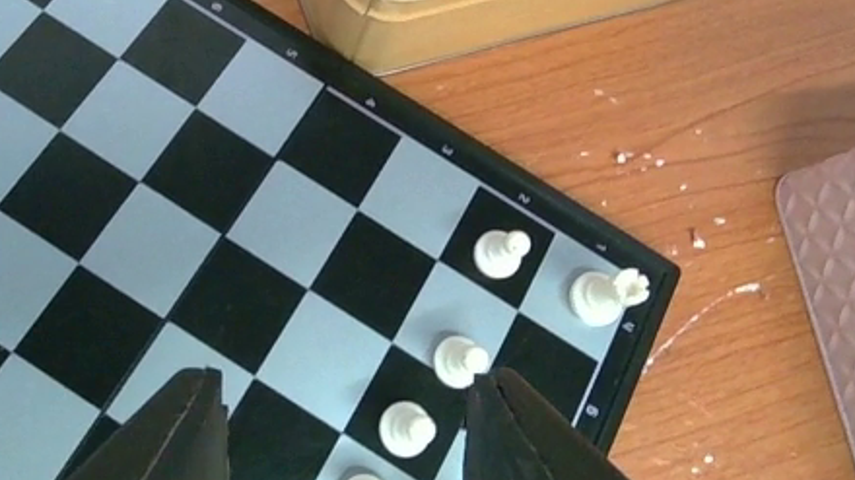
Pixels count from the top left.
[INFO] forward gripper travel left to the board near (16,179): 14.0 cm.
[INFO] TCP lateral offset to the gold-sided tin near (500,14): Right: 5.4 cm.
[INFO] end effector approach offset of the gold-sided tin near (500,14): 19.4 cm.
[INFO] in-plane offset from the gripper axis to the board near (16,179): Left: 10.5 cm, down: 4.0 cm.
